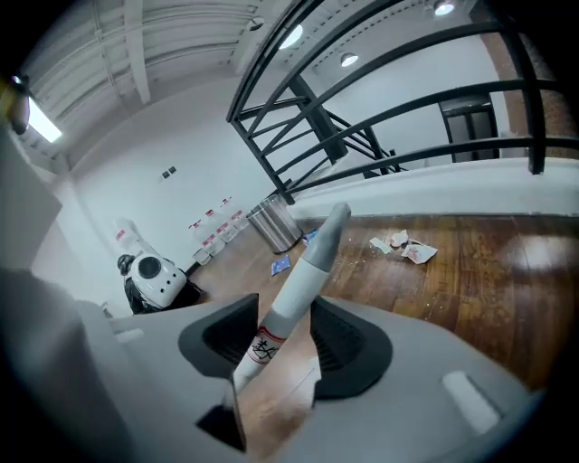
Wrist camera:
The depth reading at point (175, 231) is 1661mm.
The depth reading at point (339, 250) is 565mm.
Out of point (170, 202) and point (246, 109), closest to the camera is point (246, 109).
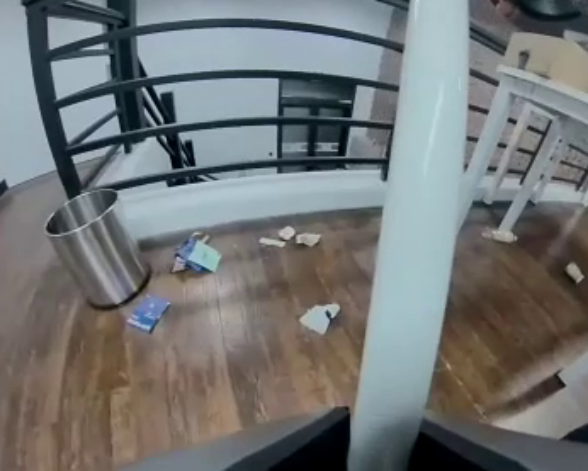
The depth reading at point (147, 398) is 541mm.
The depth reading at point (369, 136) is 6146mm.
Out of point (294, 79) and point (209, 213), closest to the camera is point (294, 79).
